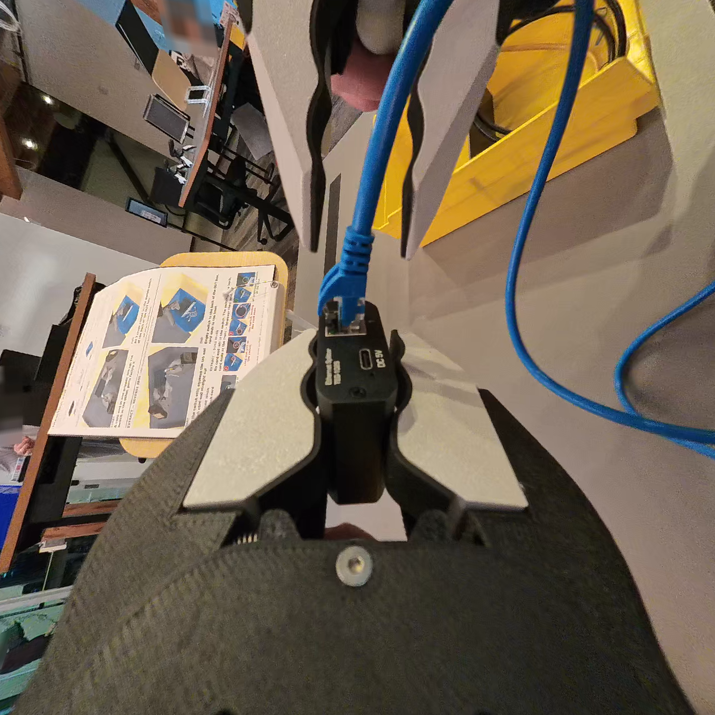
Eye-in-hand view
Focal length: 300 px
please estimate depth for the small black switch located at <358, 371>
Tell me briefly.
Answer: Roughly 0.081 m from the viewpoint.
Need to know the nearer one: the table located at <542, 348> or the printed instruction sheet located at <162, 348>. Tell me briefly.
Answer: The table, by the look of it.
What's the range from the camera to the point at <585, 18>? Tell me briefly.
Answer: 0.097 m from the camera.
Nearer to camera: the point at <64, 551>, or the point at <227, 423>? Tell me briefly.
Answer: The closer one is the point at <227, 423>.
Tell me how far it is between the small black switch located at <358, 371> and the table located at <542, 348>. Tell me briefly.
Answer: It comes to 0.314 m.
Let me know the depth of the point at <96, 652>. Tell me briefly.
Answer: Its depth is about 0.042 m.
Which one is closer to the lens, the point at <70, 280> or the point at <400, 456>, in this image? Tell me briefly.
Answer: That's the point at <400, 456>.
